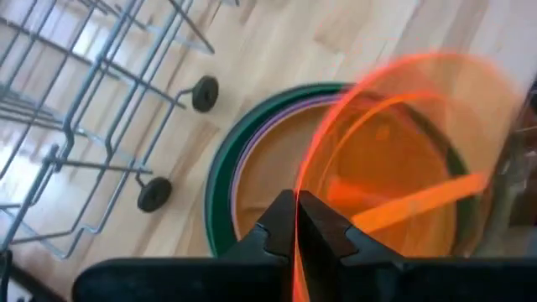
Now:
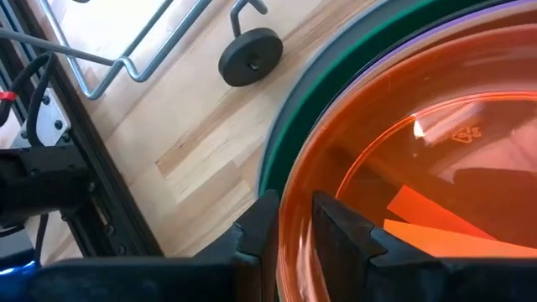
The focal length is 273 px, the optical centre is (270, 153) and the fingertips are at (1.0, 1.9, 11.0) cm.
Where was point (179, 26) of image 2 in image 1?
[114, 195]
